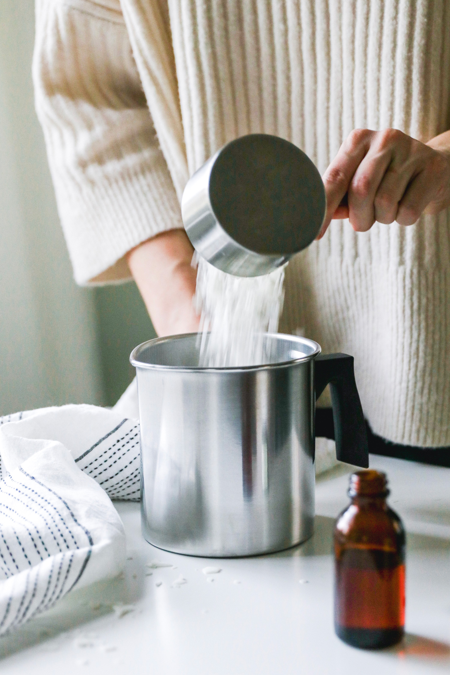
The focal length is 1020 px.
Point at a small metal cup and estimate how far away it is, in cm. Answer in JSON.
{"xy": [253, 205], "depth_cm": 58.7}
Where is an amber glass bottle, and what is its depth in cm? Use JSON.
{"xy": [369, 566], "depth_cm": 53.2}
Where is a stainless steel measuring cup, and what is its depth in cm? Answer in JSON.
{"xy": [237, 445], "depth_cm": 62.8}
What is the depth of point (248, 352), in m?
0.71
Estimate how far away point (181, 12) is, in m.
0.82
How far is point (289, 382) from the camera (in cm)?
64.2
